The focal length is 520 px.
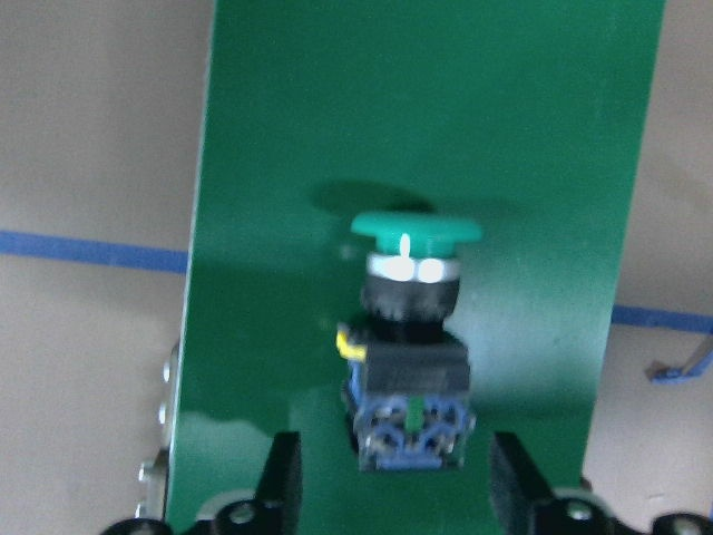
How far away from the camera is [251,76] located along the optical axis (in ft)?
0.521

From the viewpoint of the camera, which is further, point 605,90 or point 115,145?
point 115,145

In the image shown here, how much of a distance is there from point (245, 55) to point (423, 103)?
0.058m

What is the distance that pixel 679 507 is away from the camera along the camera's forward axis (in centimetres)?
29.9

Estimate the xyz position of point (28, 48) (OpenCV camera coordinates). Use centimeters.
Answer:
(-13.7, -9.0, 21.1)

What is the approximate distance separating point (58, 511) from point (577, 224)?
25.6 cm

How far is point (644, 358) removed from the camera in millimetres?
282

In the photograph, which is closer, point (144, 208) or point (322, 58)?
point (322, 58)

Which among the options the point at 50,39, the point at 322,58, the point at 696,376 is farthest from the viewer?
the point at 696,376

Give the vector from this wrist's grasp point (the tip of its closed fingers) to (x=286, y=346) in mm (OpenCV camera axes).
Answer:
(-36, -32, 10)

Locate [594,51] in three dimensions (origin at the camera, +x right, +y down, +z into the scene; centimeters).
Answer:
(8.0, -7.4, 17.7)

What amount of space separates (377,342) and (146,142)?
0.143 metres

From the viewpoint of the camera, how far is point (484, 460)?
188mm

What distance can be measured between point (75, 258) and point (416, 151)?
0.156m

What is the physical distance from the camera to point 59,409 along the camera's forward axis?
0.230 metres

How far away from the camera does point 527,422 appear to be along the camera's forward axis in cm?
18.9

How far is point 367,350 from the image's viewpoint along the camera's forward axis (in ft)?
0.486

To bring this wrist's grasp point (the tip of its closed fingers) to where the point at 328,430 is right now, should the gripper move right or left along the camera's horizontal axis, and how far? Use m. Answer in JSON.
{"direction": "left", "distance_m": 0.023}

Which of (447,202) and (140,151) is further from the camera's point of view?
(140,151)

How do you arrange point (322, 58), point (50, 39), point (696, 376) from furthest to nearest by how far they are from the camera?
point (696, 376)
point (50, 39)
point (322, 58)

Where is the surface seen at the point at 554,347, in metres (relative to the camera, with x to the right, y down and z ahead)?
(0.070, 0.029, 0.187)

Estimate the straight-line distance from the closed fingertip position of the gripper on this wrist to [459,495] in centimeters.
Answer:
4.5

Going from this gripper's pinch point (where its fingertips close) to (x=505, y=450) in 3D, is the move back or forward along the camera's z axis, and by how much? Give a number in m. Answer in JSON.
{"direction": "back", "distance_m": 0.020}

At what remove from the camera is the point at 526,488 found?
0.122 metres

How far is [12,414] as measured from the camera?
22.7cm

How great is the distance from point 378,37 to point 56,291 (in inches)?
6.78

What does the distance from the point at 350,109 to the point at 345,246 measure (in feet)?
0.145
